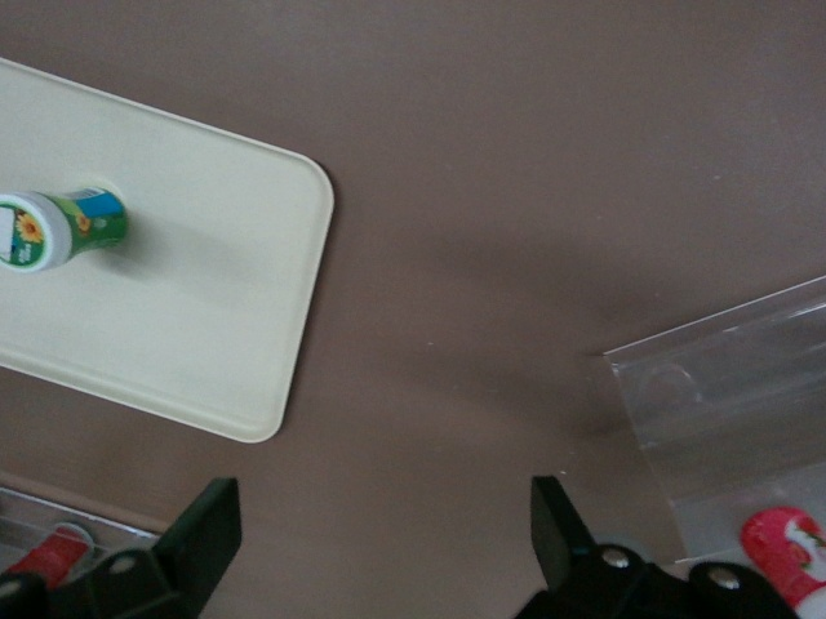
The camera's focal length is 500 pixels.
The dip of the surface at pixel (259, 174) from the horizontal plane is 1 degree.
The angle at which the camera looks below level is 71 degrees.
